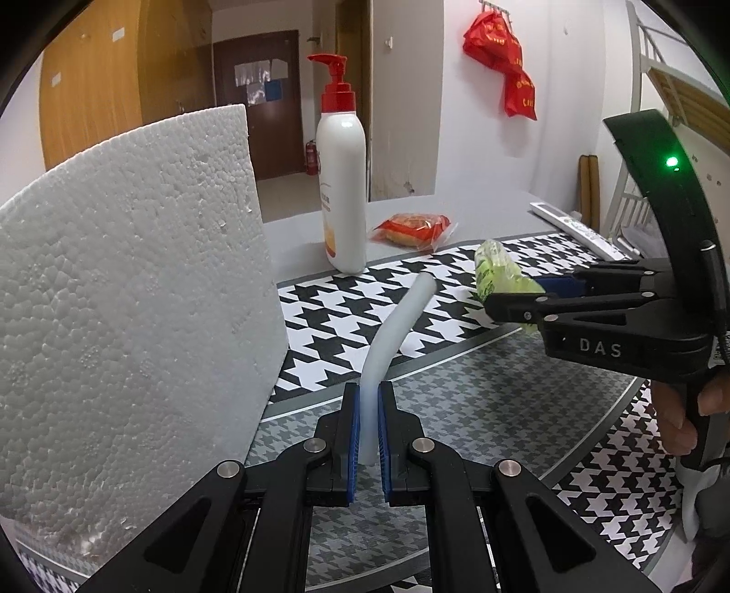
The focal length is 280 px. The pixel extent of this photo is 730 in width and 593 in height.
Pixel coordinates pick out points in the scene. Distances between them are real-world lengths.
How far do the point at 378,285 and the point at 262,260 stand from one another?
0.130 meters

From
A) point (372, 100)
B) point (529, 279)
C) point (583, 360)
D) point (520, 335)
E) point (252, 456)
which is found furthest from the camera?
point (372, 100)

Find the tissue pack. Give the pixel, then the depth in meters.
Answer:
(495,269), 0.184 meters

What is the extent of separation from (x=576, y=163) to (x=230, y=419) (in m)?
2.384

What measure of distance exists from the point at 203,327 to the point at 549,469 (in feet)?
0.643

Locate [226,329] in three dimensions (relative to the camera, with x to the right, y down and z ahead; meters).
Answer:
(-0.062, 0.005, 0.113)

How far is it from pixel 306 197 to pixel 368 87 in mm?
1297

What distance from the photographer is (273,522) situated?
0.151ft

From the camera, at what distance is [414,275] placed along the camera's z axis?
0.857 feet

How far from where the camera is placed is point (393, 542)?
0.344 feet

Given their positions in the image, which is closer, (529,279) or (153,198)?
(153,198)

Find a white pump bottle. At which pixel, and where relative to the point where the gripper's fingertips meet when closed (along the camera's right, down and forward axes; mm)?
(341, 192), offset (-20, -134, 77)

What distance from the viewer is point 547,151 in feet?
4.161

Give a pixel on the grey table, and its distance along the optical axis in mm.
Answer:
(479, 215), 377 mm

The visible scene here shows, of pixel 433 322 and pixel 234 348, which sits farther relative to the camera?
pixel 433 322

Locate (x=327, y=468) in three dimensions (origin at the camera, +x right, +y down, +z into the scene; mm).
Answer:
(-11, 43, 71)

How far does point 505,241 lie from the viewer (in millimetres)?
322

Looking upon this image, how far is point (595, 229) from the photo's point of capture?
1.625m

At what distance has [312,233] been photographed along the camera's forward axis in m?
0.326

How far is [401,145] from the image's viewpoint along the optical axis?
4.533 feet

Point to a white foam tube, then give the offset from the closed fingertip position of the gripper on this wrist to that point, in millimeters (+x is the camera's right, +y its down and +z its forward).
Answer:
(393, 333), offset (12, -27, -4)

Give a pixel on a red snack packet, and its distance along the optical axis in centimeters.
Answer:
(413,231), 28.7 centimeters

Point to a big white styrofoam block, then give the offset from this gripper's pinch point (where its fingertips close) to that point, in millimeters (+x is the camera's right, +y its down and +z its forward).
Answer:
[127,292], offset (-67, -42, -73)
